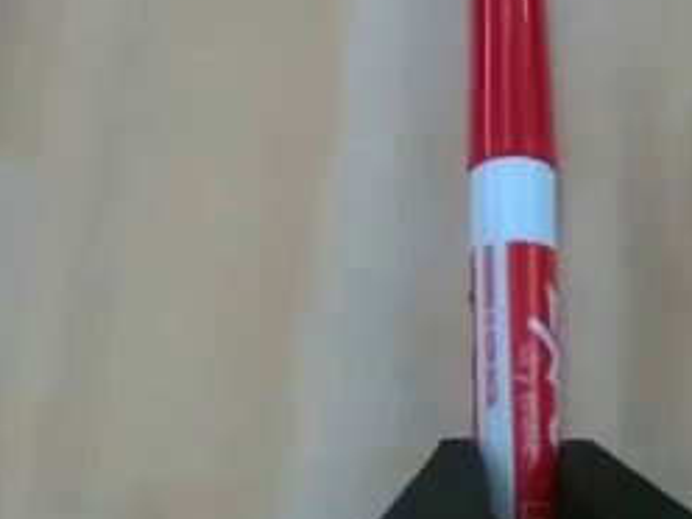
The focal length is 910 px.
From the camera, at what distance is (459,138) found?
0.113 metres

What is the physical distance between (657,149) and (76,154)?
7.1 centimetres

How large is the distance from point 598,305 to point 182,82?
0.058 metres

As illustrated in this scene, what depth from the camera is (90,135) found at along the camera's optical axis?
11.7 centimetres

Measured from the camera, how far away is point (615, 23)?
11.1 cm

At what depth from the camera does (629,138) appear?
107 mm

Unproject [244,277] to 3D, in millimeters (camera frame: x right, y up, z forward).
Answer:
(-12, -2, 110)

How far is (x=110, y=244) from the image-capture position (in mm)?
113

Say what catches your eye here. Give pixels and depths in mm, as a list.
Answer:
- red cap (506, 15): 111 mm

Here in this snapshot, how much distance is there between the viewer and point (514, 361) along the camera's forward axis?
0.099 m

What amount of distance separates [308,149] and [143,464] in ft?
0.138

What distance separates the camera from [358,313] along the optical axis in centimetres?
10.8

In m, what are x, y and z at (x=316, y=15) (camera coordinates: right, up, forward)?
(-0.003, 0.030, 0.117)

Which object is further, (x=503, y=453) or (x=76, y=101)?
(x=76, y=101)

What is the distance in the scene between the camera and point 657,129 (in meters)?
0.106

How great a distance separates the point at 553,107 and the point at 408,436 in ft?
0.144
